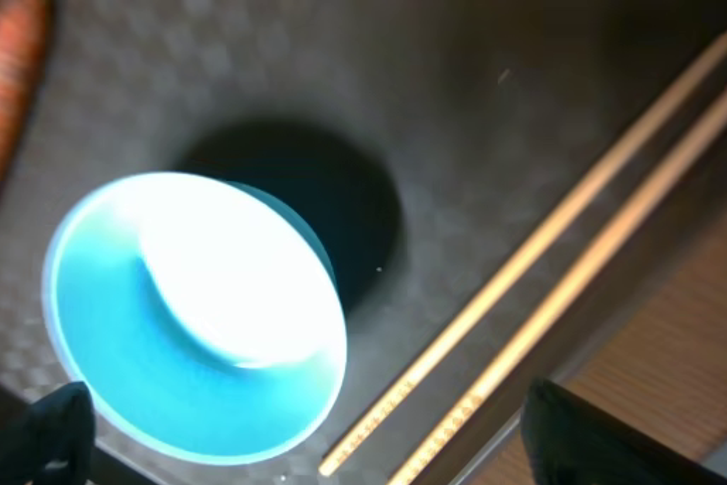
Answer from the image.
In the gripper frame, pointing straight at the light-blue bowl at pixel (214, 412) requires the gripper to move down.
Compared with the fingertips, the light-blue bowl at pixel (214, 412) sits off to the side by 4 centimetres left.
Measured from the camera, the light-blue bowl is 20 centimetres away.
